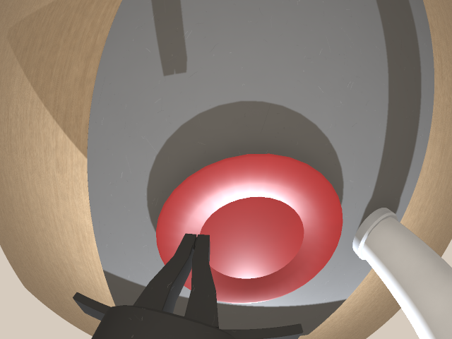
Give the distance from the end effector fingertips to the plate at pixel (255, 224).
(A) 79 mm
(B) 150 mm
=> A
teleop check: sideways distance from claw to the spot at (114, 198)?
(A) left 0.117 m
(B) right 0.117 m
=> A
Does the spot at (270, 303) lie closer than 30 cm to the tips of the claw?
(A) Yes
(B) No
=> A
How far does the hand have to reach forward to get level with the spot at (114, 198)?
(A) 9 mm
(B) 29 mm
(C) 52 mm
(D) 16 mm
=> C
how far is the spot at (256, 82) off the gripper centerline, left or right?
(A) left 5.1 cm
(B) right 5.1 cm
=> B
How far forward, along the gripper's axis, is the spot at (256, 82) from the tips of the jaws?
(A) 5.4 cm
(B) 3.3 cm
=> A
